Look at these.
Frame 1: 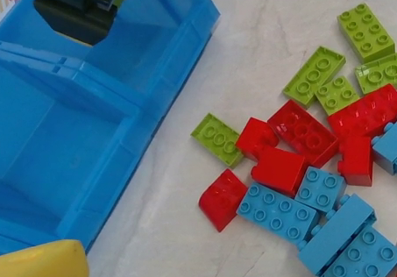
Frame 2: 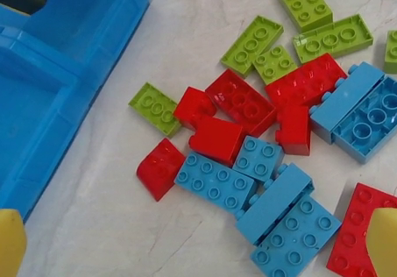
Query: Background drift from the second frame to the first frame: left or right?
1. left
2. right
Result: 2
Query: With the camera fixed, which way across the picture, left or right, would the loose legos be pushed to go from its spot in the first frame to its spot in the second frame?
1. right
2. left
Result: 2
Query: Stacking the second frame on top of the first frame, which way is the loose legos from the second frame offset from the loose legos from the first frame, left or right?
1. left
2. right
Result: 1
